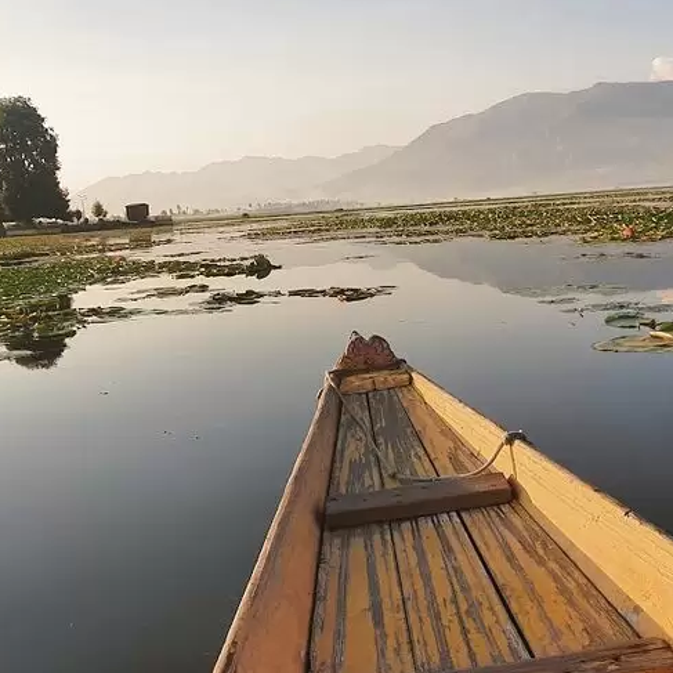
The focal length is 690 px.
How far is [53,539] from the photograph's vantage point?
523cm

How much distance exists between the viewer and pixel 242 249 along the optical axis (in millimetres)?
33156

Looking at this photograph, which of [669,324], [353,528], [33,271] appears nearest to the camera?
[353,528]

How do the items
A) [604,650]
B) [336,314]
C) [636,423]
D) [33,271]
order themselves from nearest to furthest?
[604,650] < [636,423] < [336,314] < [33,271]

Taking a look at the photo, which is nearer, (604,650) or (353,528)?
(604,650)

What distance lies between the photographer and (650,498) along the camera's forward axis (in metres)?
4.99

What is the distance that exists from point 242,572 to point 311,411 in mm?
3414

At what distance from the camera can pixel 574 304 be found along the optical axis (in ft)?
40.2

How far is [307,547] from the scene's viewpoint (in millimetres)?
3410

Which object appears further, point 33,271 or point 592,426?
point 33,271

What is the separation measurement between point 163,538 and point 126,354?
6.78m

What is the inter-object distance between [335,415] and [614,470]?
7.58 ft

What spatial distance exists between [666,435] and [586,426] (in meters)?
0.68

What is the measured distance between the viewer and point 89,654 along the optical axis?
378cm

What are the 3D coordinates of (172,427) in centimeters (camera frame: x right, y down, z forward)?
(-179, 97, 759)

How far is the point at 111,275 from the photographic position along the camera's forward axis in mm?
23538

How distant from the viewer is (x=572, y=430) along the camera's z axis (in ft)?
21.1

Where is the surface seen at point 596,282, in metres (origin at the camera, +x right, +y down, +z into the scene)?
(5.64, -1.19, 14.77)

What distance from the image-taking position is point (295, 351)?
10.7 metres

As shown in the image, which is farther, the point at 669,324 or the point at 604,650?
the point at 669,324

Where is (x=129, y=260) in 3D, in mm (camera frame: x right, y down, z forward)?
(-9026, -3356, 29727)

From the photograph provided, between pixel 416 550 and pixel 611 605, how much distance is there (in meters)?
1.01

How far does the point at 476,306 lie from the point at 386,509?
959 centimetres
